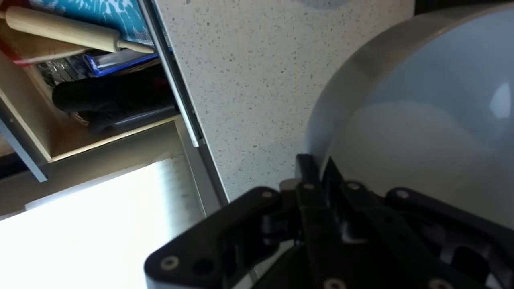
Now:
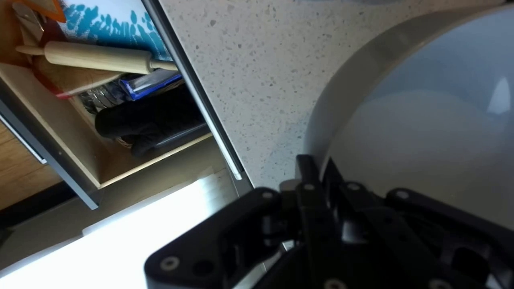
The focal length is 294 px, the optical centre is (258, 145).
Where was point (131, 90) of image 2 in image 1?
[95, 66]
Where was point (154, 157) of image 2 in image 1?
[111, 136]
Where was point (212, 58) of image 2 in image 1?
[185, 31]
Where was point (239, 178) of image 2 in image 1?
[197, 145]
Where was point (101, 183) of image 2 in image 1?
[52, 156]
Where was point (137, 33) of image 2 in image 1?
[107, 11]
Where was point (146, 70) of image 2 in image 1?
[113, 48]
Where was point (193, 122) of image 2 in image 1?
[155, 105]
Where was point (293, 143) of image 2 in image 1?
[245, 113]
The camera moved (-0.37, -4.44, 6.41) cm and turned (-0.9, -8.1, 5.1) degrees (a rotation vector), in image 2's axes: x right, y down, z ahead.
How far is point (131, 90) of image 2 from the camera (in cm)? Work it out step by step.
In image 1: (95, 66)
Lens distortion: small
With the camera's turn undone = (95, 66) rotated by (0.9, 8.1, -5.1) degrees = (139, 79)
Shift in y = 79 - 90 = -11 px
Pixels from centre = 79 - 145 = -66 px
Depth = (focal length · move down - pixels from centre · move ahead) / shift = (294 · (-4.44) - (-66) · 6.41) / (-11) = (-1305.36 - (-423.06)) / (-11) = -882.3 / (-11) = 80.2 cm
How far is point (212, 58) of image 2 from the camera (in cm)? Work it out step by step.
In image 1: (185, 31)
Lens distortion: small
With the camera's turn undone = (185, 31) rotated by (0.9, 8.1, -5.1) degrees = (218, 34)
Shift in y = 34 - 58 = -24 px
Pixels from centre = 34 - 145 = -111 px
Depth = (focal length · move down - pixels from centre · move ahead) / shift = (294 · (-4.44) - (-111) · 6.41) / (-24) = (-1305.36 - (-711.51)) / (-24) = -593.85 / (-24) = 24.7 cm
